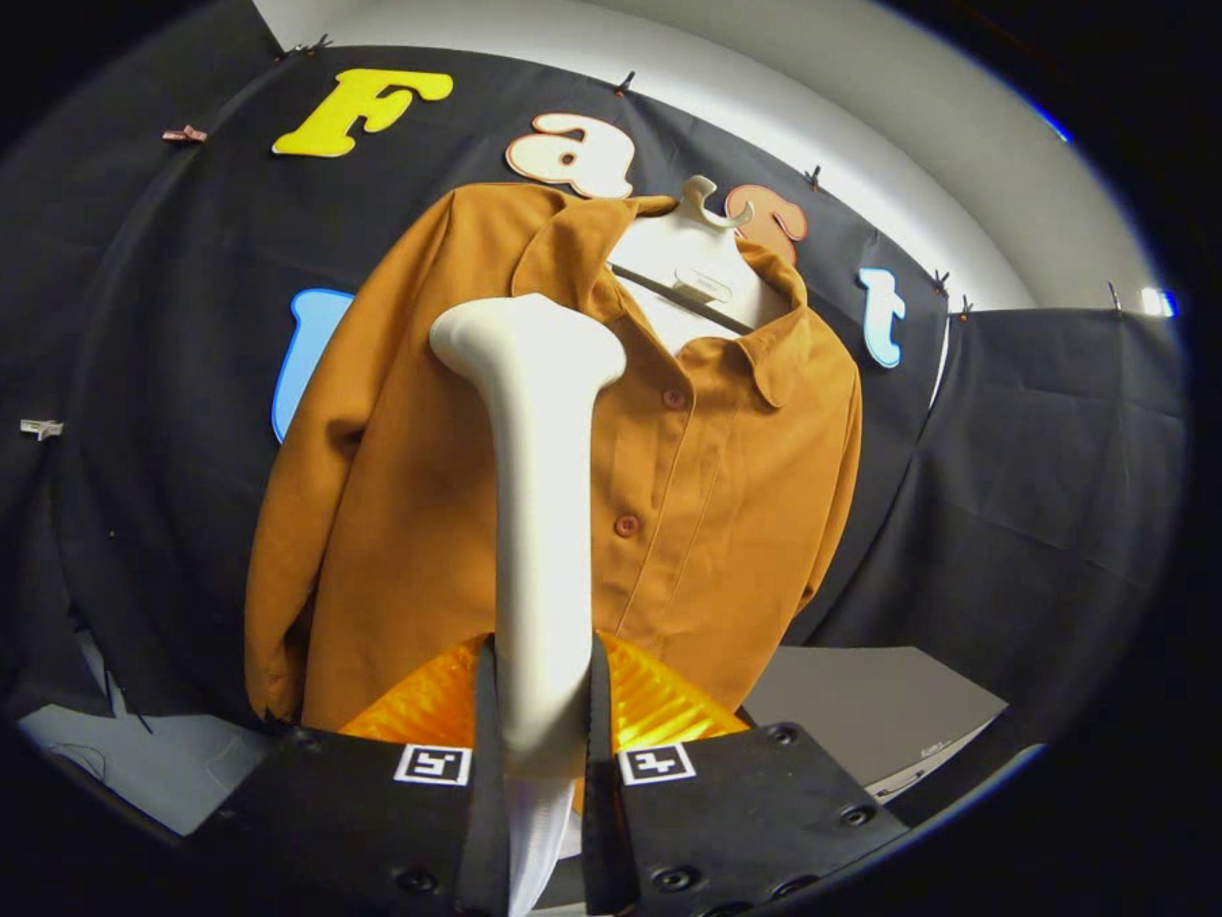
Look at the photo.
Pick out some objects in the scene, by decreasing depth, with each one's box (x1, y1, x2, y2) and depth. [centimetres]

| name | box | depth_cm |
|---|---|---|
| blue letter | [858, 268, 906, 368] | 77.3 |
| yellow letter | [725, 185, 807, 266] | 71.5 |
| yellow letter | [506, 114, 635, 199] | 64.8 |
| blue letter | [273, 288, 353, 442] | 57.9 |
| white clothes hanger | [607, 174, 791, 354] | 30.0 |
| brown button shirt | [245, 184, 861, 730] | 29.9 |

